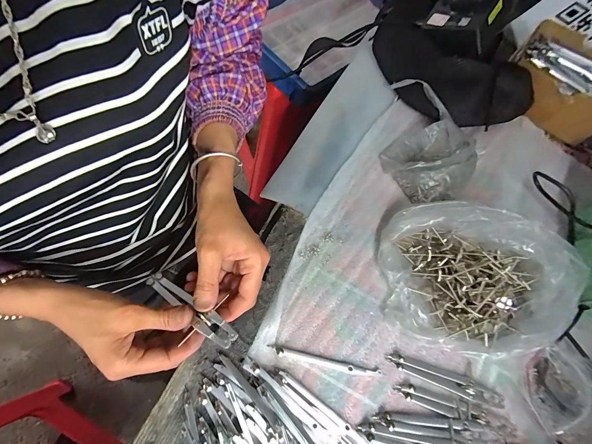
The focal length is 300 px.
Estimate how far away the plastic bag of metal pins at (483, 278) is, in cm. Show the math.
Edges: (380, 269), (588, 269)
Actual span: about 24.3 cm
Span in the image = 588 - 380 = 208 px
Depth = focal length * actual span / span in the image = 300 * 24.3 / 208 = 35.0 cm
